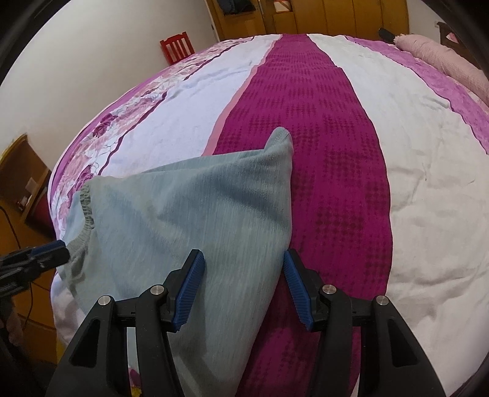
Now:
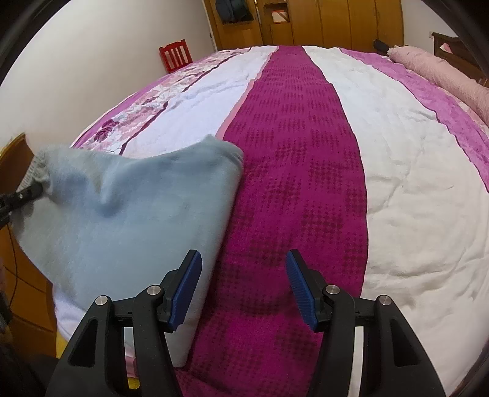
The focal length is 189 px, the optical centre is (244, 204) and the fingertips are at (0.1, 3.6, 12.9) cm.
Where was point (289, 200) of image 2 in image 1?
[301, 195]
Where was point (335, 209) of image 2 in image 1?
[354, 206]
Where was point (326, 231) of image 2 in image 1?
[345, 233]
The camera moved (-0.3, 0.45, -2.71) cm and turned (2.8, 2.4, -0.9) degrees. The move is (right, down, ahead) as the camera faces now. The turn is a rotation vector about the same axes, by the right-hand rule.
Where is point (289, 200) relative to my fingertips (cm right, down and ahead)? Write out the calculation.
Same point in image 1: (301, 195)
Lens distortion: small
Corrected for the turn = (301, 195) rotated by (-2.8, -2.4, 0.9) degrees = (292, 205)
Shift in y = 205 − 200 = 5 px, too small to triangulate
Depth by eye ≈ 17.3 cm
Right of the camera = (x − centre x) × depth ÷ focal length = (289 − 244) × 17.3 ÷ 189 = 4.1 cm
Down from the camera = (y − centre y) × depth ÷ focal length = (200 − 204) × 17.3 ÷ 189 = -0.4 cm
From the fingertips = (right, down, depth) − fingertips = (4.1, -0.4, 17.3) − (0.1, 3.6, 12.9) = (4.0, -4.0, 4.4) cm
If I closed now, would that point be between the fingertips? no
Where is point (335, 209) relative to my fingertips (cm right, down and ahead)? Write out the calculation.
Same point in image 1: (354, 206)
Lens distortion: too large to triangulate
Depth by eye ≈ 15.7 cm
Right of the camera ≈ 8.2 cm
Down from the camera ≈ 0.4 cm
From the fingertips = (right, down, depth) − fingertips = (8.2, 0.4, 15.7) − (0.1, 3.6, 12.9) = (8.1, -3.2, 2.8) cm
If I closed now, would that point be between the fingertips? no
